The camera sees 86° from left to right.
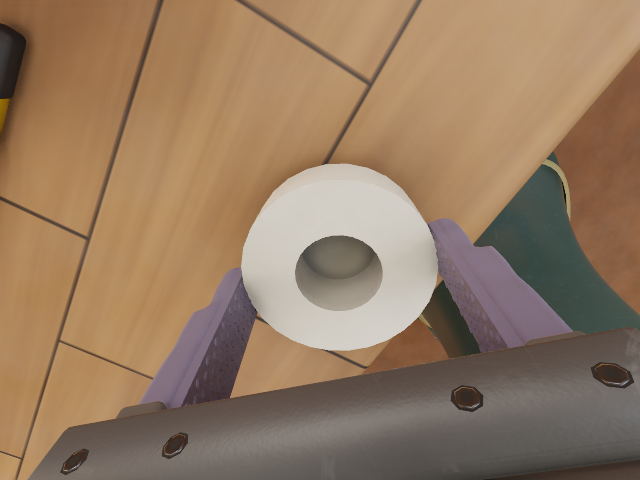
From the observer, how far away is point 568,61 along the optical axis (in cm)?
14.3

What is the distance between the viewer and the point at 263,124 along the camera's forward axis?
158 millimetres

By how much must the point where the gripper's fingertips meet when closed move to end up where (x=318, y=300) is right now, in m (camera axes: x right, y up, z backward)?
(-0.009, -0.016, 0.000)

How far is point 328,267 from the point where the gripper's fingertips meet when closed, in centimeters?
1.8

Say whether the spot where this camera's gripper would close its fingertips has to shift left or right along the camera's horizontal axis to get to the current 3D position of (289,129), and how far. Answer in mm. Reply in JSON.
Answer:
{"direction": "left", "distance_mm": 22}

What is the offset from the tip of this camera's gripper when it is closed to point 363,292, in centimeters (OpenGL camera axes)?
(1.1, -1.3, -0.2)

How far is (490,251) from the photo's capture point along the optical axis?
109 millimetres

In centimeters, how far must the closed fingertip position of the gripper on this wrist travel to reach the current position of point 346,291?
1.7

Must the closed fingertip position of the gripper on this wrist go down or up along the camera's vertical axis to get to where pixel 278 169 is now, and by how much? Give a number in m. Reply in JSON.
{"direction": "up", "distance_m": 0.045}

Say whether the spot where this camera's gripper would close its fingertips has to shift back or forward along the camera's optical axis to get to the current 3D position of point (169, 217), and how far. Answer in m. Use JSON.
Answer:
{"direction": "forward", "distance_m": 0.027}

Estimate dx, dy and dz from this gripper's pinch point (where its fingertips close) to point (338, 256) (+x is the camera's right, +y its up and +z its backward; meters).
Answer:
(0.001, 0.003, -0.015)

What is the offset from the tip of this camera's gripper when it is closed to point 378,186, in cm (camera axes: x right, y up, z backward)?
(1.3, 3.0, 2.7)

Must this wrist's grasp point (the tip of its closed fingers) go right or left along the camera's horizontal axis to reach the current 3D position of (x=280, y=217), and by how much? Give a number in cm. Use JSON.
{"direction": "left", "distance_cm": 2.3}

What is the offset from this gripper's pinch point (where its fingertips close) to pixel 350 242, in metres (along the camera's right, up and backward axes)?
(0.006, 0.009, -0.011)

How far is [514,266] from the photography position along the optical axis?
0.610 m

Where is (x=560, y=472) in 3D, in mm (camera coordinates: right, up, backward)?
(30, -29, -43)

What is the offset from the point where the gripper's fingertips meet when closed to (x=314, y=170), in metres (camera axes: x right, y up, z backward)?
(-0.011, 0.039, 0.009)

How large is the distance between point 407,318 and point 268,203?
0.251ft

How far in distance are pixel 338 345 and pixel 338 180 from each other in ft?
0.251

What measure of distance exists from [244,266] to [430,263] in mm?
75
